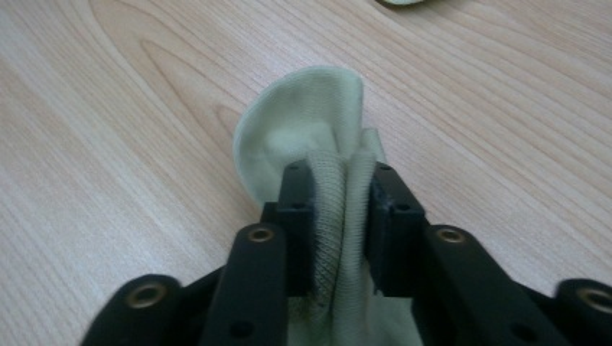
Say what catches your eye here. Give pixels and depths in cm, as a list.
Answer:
- pale green sock (308, 137): 10.1 cm

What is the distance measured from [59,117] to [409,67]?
0.480ft

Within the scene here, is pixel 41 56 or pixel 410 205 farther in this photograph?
pixel 41 56

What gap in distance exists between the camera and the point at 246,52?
0.138 meters

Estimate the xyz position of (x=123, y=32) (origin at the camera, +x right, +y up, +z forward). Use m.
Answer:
(-0.082, 0.063, 0.140)

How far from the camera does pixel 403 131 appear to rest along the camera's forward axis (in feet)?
0.418

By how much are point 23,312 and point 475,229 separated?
0.153 meters

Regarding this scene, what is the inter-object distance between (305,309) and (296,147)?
4.7cm

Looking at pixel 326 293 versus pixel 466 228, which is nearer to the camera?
pixel 326 293

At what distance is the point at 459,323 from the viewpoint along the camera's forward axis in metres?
0.051

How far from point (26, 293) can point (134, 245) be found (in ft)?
0.114

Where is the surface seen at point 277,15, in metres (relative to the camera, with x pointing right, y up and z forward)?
(-0.013, 0.074, 0.147)

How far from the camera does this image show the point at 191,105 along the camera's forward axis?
0.128m

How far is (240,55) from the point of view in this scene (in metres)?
0.138

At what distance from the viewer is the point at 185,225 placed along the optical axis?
110mm

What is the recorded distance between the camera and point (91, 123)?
123 millimetres

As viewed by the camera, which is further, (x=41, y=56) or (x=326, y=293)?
(x=41, y=56)

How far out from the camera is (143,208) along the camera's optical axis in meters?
0.112
